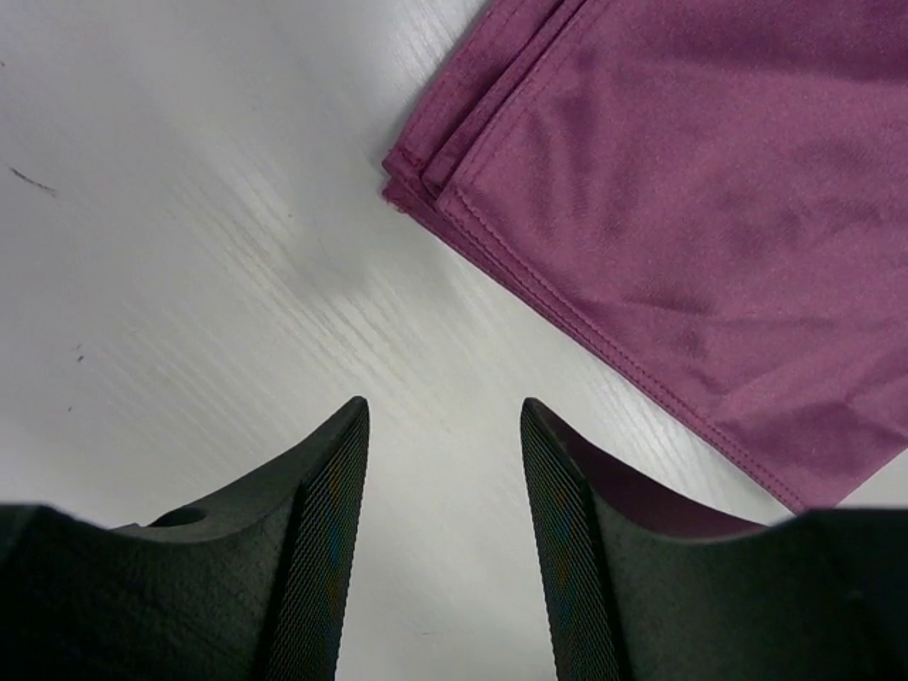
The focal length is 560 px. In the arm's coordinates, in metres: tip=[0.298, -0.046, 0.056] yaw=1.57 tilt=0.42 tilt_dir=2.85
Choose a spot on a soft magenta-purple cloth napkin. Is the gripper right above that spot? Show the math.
Soft magenta-purple cloth napkin: at (676, 173)
Where the gripper would land: (426, 334)
Error right in the picture ~ 0.079 m
Error up in the picture ~ 0.052 m
Picture right, in the arm's axes = (cos(yaw), sin(yaw)) = (cos(1.57), sin(1.57)) = (0.001, 1.000)
Picture up, in the arm's axes = (-sin(yaw), cos(yaw)) = (-1.000, 0.001)
Move = error right * picture right + error up * picture up = 0.079 * (0.001, 1.000) + 0.052 * (-1.000, 0.001) = (-0.052, 0.079) m
Target = tip + move = (0.298, -0.046) + (-0.052, 0.079) = (0.246, 0.033) m
Length of the move = sqrt((-0.052)**2 + 0.079**2) = 0.095 m
Lined up (within 0.02 m)? 0.095 >= 0.02, so no
